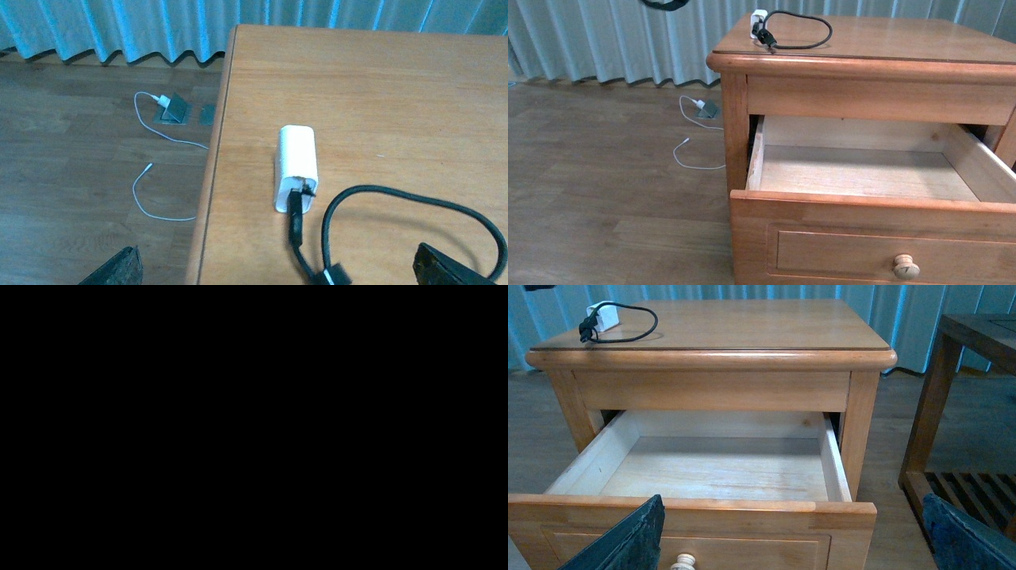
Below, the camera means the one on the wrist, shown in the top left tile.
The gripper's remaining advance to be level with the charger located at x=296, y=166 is 111 millimetres.
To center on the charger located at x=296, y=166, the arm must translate right.
